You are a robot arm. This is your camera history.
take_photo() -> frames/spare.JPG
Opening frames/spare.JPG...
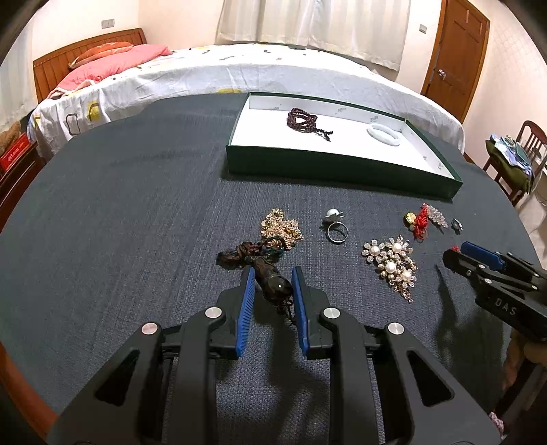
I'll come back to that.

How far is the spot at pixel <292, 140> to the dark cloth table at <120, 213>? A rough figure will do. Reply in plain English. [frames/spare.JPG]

~23 centimeters

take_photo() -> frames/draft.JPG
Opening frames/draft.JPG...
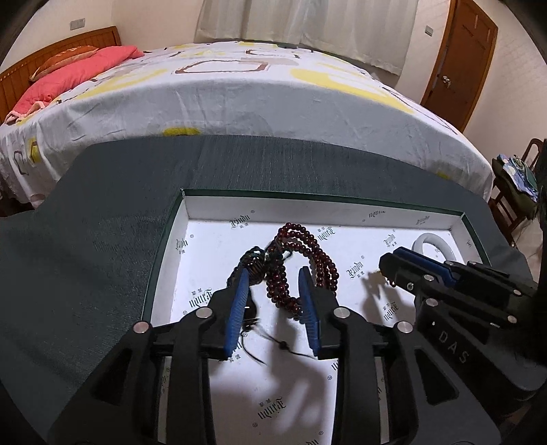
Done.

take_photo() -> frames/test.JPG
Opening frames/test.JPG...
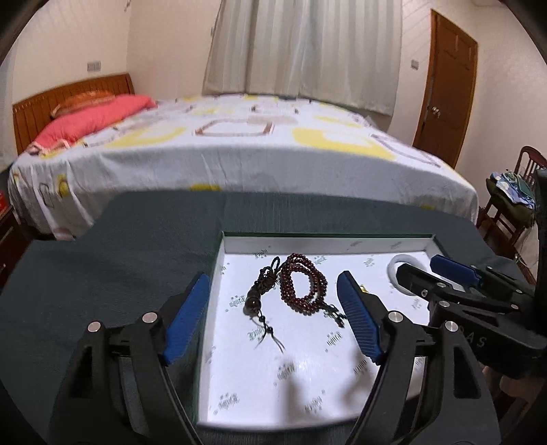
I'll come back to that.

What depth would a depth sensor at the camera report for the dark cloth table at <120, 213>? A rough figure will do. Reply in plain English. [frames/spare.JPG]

Somewhere near 17 centimeters.

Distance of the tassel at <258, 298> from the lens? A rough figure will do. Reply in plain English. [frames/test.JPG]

21 centimeters from the camera.

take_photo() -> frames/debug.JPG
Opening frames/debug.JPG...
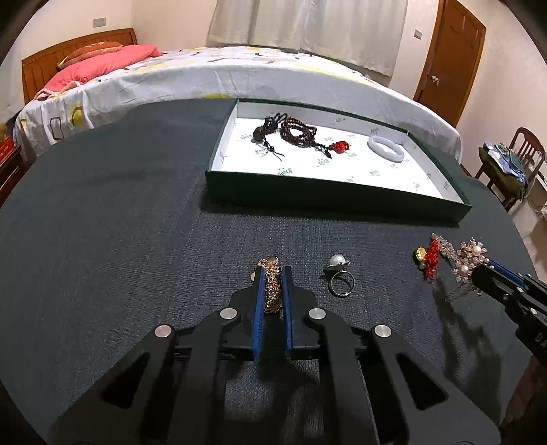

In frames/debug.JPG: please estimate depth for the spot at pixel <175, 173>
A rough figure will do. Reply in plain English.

Maybe 20 centimeters.

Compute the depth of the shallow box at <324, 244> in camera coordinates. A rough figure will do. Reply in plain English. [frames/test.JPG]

Depth: 26 centimeters.

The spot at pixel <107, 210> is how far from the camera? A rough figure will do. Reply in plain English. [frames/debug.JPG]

Roughly 16 centimeters from the viewpoint.

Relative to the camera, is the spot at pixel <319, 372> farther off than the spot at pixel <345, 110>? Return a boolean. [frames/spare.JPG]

false

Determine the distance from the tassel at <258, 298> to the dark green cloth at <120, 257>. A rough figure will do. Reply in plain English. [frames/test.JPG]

The distance is about 20 centimeters.

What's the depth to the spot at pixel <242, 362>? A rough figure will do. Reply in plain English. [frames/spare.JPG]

I'd estimate 11 centimeters.

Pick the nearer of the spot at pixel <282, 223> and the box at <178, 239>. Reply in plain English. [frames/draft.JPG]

The nearer one is the box at <178, 239>.

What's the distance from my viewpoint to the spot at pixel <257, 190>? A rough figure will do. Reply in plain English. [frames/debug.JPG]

About 17 centimeters.

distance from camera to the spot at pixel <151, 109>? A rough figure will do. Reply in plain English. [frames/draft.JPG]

I'd say 29 centimeters.

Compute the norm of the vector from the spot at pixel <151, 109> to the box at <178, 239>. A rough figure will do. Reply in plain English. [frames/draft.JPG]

Roughly 30 centimeters in a straight line.

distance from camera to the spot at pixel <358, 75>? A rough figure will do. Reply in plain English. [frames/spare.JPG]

46 centimeters, roughly.

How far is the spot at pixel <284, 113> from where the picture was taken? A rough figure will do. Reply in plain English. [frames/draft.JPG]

31 centimeters or so.

